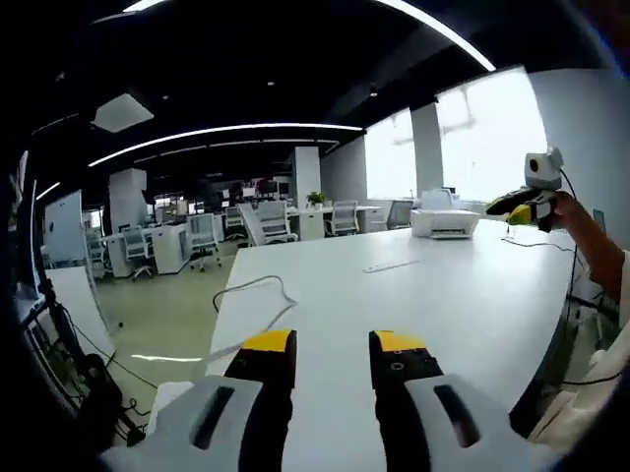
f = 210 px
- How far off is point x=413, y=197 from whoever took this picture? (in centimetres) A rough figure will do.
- 359 centimetres
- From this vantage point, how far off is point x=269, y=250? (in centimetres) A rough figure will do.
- 104 centimetres
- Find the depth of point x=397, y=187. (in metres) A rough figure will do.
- 4.07 metres
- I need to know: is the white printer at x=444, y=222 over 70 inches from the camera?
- no
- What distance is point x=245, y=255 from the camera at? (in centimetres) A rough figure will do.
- 96 centimetres
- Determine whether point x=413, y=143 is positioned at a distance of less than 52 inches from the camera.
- no
